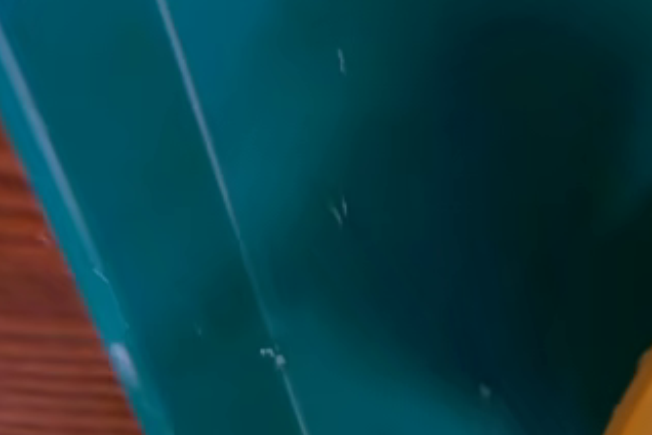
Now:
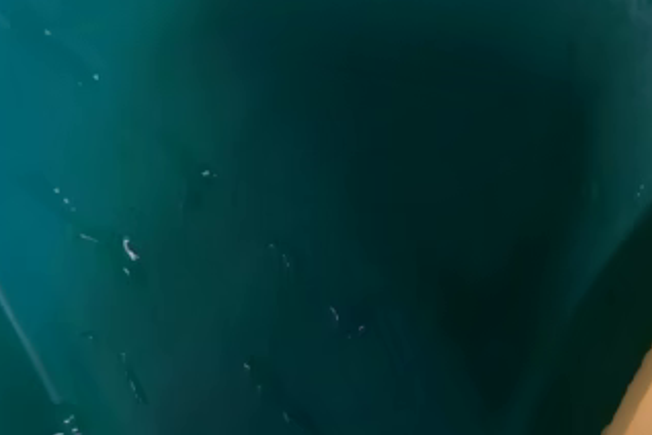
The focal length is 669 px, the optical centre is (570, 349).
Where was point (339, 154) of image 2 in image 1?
[535, 132]
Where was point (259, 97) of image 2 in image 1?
[473, 78]
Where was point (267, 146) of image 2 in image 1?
[474, 121]
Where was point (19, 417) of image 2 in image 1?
[239, 344]
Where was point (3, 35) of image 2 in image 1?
[269, 19]
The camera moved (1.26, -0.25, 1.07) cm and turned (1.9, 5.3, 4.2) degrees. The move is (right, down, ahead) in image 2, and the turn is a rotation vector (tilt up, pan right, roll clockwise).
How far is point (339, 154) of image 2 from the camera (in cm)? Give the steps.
In image 1: (535, 132)
Lens distortion: small
With the camera's turn undone = (535, 132) rotated by (-1.9, -5.3, -4.2) degrees = (458, 160)
Parallax in x = 458 - 339 = 119 px
Pixels from centre = 458 - 570 = -112 px
Depth = (focal length · move right - pixels from centre · move ahead) / parallax = (669 · 1.26 - (-112) · 1.07) / 119 = (842.94 - (-119.84)) / 119 = 962.78 / 119 = 8.1 cm
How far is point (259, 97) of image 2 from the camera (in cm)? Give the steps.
In image 1: (473, 78)
Lens distortion: small
With the camera's turn undone = (473, 78) rotated by (-1.9, -5.3, -4.2) degrees = (391, 109)
Parallax in x = 391 - 259 = 132 px
Pixels from centre = 391 - 570 = -179 px
Depth = (focal length · move right - pixels from centre · move ahead) / parallax = (669 · 1.26 - (-179) · 1.07) / 132 = (842.94 - (-191.53)) / 132 = 1034.47 / 132 = 7.8 cm
